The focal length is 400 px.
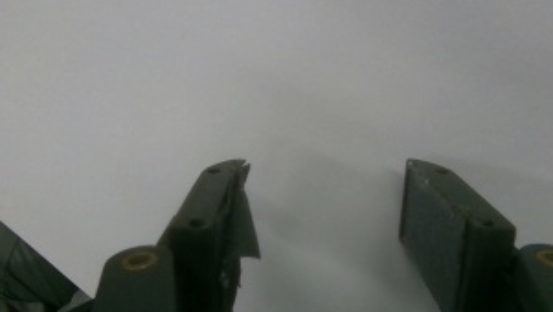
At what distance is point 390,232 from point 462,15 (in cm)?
7.1

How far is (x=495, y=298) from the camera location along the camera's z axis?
6.9 cm

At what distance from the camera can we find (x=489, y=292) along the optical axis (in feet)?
0.225

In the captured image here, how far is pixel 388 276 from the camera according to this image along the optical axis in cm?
10.7

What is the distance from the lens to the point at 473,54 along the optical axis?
0.392 feet

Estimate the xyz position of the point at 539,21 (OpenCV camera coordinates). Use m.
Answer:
(0.077, -0.040, 0.115)

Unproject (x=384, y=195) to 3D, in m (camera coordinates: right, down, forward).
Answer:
(0.029, 0.011, 0.107)

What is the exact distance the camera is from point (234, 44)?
0.464 ft

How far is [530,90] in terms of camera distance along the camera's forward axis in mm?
114

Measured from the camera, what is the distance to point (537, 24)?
11.5 centimetres

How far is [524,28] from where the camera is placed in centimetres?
11.6

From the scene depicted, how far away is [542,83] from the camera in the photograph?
0.113m

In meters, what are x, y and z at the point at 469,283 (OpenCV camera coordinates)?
(0.034, 0.022, 0.069)
